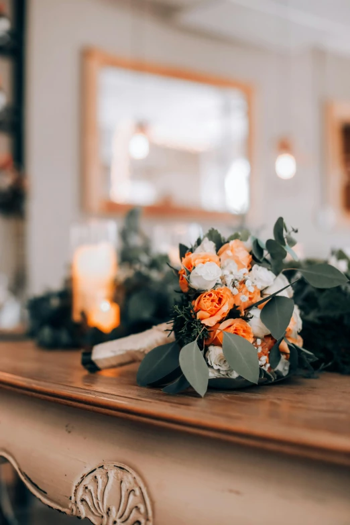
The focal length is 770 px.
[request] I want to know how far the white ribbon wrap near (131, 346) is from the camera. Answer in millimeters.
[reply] 1189
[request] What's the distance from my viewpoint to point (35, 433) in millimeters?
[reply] 1154
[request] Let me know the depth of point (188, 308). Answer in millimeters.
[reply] 1113
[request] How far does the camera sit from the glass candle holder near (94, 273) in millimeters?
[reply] 1505
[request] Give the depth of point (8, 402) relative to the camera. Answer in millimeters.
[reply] 1205
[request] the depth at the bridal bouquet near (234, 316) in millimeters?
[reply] 1114
